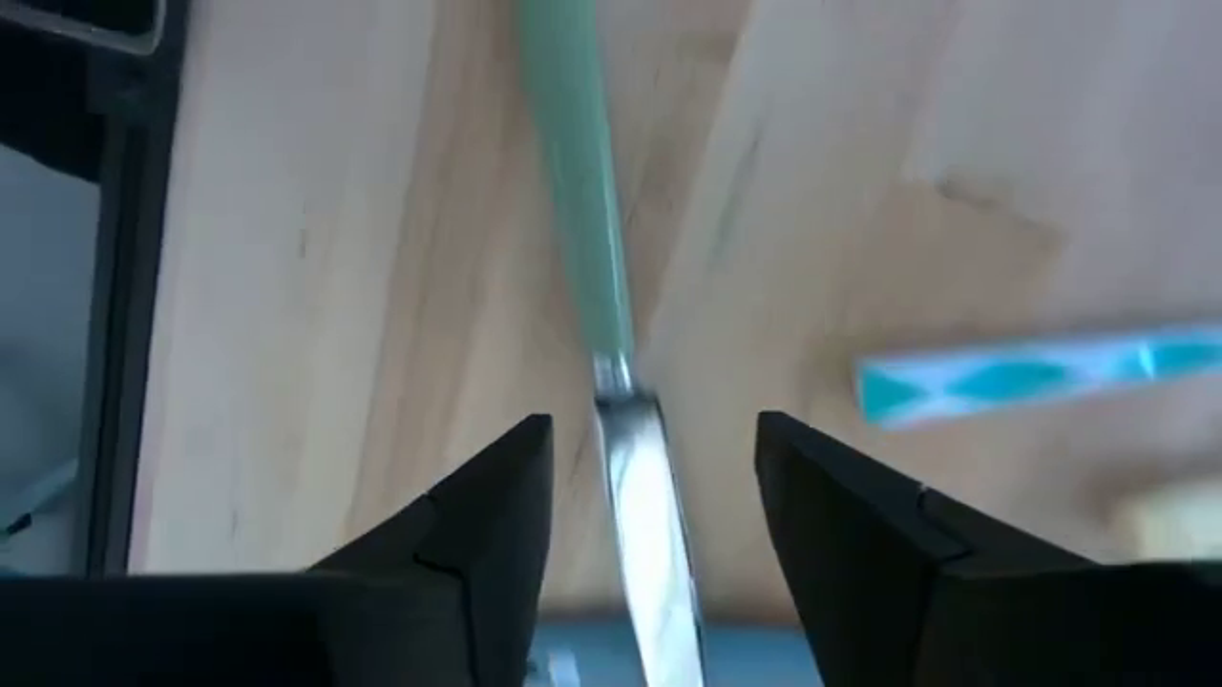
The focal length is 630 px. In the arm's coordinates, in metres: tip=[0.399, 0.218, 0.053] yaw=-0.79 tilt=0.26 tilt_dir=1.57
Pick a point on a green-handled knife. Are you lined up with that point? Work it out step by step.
Green-handled knife: at (579, 210)
Spot straight below the gripper: (688, 373)
Error right in the picture: about -0.028 m
Error up in the picture: about 0.042 m
Picture right, in the arm's axes = (cos(yaw), sin(yaw)) = (cos(-0.79), sin(-0.79)) = (0.704, -0.710)
Picture up, in the arm's axes = (-sin(yaw), cos(yaw)) = (0.710, 0.704)
Move = error right * picture right + error up * picture up = -0.028 * (0.704, -0.710) + 0.042 * (0.710, 0.704) = (0.010, 0.049) m
Target = tip + move = (0.399, 0.218) + (0.010, 0.049) = (0.409, 0.267) m
Distance to move = sqrt(0.010^2 + 0.049^2) = 0.050 m
Lined up (within 0.02 m)? 0.050 >= 0.02, so no
